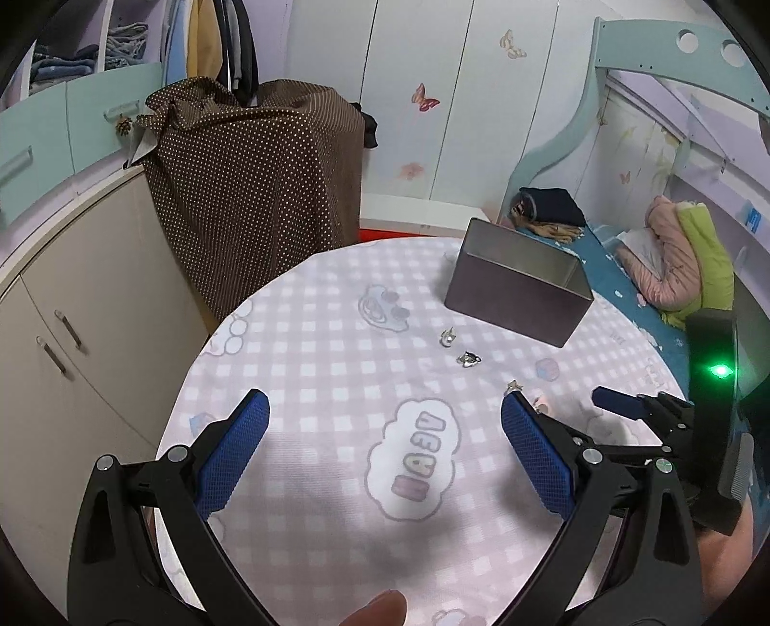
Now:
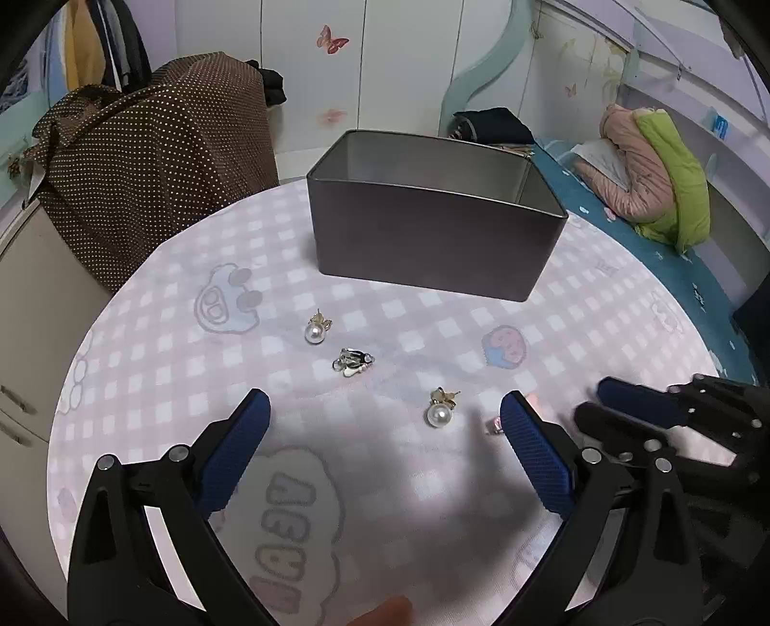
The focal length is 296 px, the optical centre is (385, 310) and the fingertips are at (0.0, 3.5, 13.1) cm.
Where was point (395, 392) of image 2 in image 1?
[489, 380]
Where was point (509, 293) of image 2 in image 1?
[552, 341]
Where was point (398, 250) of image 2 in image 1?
[497, 304]
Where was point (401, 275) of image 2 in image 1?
[494, 319]
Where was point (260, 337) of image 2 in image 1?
[411, 336]
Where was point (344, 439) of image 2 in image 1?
[462, 398]
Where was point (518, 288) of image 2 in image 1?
[558, 339]
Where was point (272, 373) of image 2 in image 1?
[420, 358]
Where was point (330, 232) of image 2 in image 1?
[462, 285]
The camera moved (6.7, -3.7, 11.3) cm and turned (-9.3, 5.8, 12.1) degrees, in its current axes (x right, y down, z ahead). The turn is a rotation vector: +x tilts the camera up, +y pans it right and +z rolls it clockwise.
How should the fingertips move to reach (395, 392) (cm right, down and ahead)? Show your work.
Match in image 1: (489, 380)
Lens distortion: small
With the camera's turn undone = (489, 380) rotated by (9.3, -5.8, -12.1) degrees = (462, 311)
Shift in y = 311 − 392 = -81 px
Pixels from centre = 311 − 310 = 1 px
Depth = (focal length × move down − pixels from centre × move ahead) ÷ shift = (296 × (-3.7) − 1 × 11.3) ÷ (-81) = (-1095.2 − 11.3) ÷ (-81) = -1106.5 ÷ (-81) = 13.7 cm
Right of the camera = (x − centre x) × depth ÷ focal length = (395 − 385) × 13.7 ÷ 296 = 0.5 cm
Down from the camera = (y − centre y) × depth ÷ focal length = (392 − 310) × 13.7 ÷ 296 = 3.8 cm
From the fingertips = (right, down, depth) − fingertips = (0.5, 3.8, 13.7) − (0.0, 3.5, 13.1) = (0.5, 0.3, 0.6) cm
Between the fingers? maybe
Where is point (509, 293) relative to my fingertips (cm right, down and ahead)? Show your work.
Match in image 1: (552, 341)
Lens distortion: large, but it mostly cancels out here
With the camera's turn undone = (552, 341) rotated by (9.3, -5.8, -12.1) degrees = (513, 262)
Shift in y = 262 − 293 = -31 px
Pixels from centre = 262 − 310 = -48 px
Depth = (focal length × move down − pixels from centre × move ahead) ÷ shift = (296 × (-3.7) − (-48) × 11.3) ÷ (-31) = (-1095.2 − (-542.4)) ÷ (-31) = -552.8 ÷ (-31) = 17.8 cm
Right of the camera ≈ 7.9 cm
Down from the camera ≈ -1.1 cm
From the fingertips = (right, down, depth) − fingertips = (7.9, -1.1, 17.8) − (0.0, 3.5, 13.1) = (7.9, -4.6, 4.7) cm
Between the fingers? no
